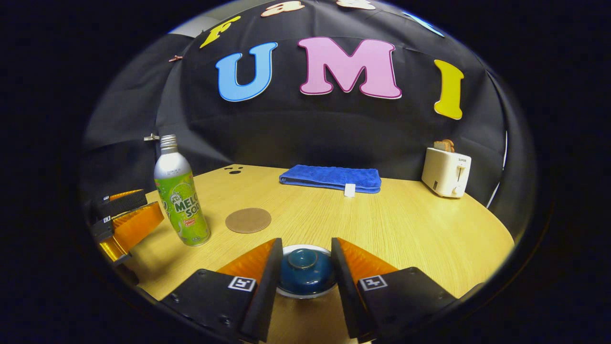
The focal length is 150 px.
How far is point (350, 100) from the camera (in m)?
0.496
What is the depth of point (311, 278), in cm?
9.7
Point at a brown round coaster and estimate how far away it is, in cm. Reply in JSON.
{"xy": [248, 220], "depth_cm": 30.5}
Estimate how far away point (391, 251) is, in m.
0.203
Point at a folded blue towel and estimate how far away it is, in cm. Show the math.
Pixel: (330, 177)
Edges: (279, 178), (380, 184)
Size in the image = √((380 − 279)² + (184 − 178)²) = 101 px
Actual size ≈ 38.0 cm
Depth = focal length × actual size ÷ size in the image = 150 × 38.0 ÷ 101 = 56.4 cm
